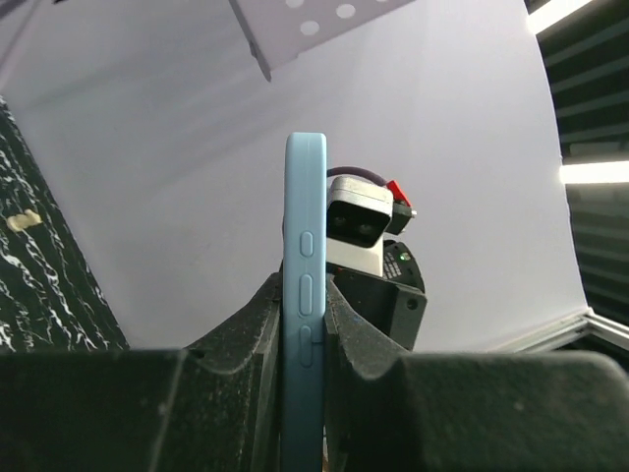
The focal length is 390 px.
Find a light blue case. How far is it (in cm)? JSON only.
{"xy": [307, 159], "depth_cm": 11.7}
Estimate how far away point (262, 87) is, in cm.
72.1
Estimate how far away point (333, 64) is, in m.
0.708
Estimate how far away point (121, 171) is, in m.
0.738
